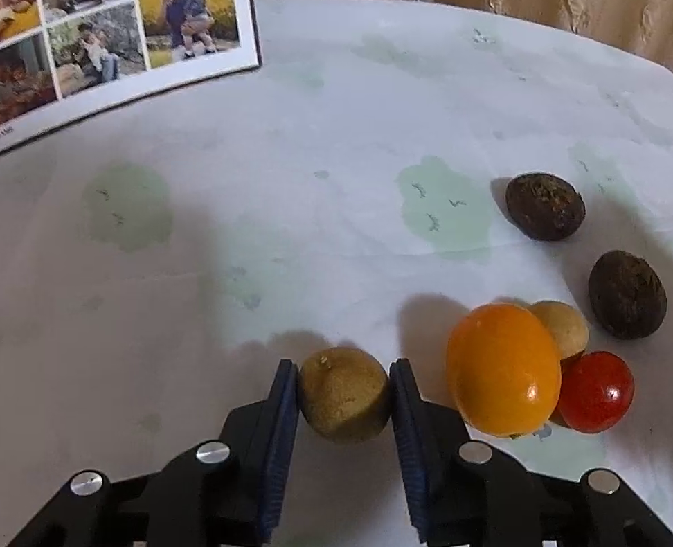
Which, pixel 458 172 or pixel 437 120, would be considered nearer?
pixel 458 172

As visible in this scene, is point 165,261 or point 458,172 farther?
point 458,172

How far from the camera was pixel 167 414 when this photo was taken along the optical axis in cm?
12.8

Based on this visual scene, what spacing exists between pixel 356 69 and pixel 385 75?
2.3 cm

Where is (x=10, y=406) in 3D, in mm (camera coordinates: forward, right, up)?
(120, -123, -51)

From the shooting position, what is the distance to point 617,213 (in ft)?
0.687

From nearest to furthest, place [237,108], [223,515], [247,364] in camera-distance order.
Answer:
[223,515]
[247,364]
[237,108]

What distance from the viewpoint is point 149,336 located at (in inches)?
5.77

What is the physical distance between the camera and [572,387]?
0.125 m

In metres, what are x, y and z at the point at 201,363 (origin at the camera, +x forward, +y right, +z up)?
(0.142, -0.047, -0.032)

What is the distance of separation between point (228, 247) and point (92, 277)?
6.2 cm

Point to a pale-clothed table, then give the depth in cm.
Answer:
(210, 291), 16.1 cm

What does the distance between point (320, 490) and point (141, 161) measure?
189 millimetres

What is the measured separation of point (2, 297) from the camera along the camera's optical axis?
15.0 cm

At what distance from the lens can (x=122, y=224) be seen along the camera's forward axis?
0.181 m

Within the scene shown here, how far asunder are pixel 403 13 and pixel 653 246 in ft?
0.999

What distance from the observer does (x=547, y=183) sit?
0.614 ft

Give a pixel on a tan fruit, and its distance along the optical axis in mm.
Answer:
(345, 395), 106 mm

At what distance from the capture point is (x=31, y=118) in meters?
0.219
